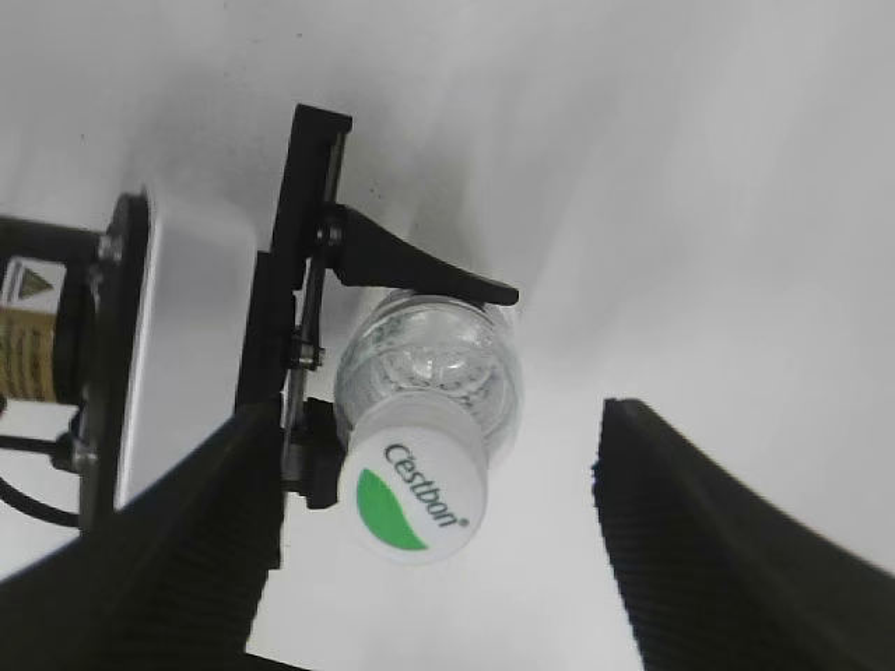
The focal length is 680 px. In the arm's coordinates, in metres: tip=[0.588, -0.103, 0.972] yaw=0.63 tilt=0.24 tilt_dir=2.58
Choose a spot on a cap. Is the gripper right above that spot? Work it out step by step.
Cap: at (414, 491)
Where the gripper would land: (454, 399)
Error right in the picture ≈ -0.007 m
Error up in the picture ≈ -0.017 m
Picture right, in the arm's axes = (cos(yaw), sin(yaw)) = (cos(0.63), sin(0.63)) = (0.808, 0.589)
Picture up, in the arm's axes = (-sin(yaw), cos(yaw)) = (-0.589, 0.808)
Move = error right × picture right + error up × picture up = -0.007 × (0.808, 0.589) + (-0.017) × (-0.589, 0.808) = (0.004, -0.018) m
Goal = tip + move = (0.588, -0.103) + (0.004, -0.018) = (0.592, -0.121) m
Distance to move = √(0.004² + (-0.018)²) = 0.018 m
Lined up (within 0.02 m)? 0.018 < 0.02, so yes
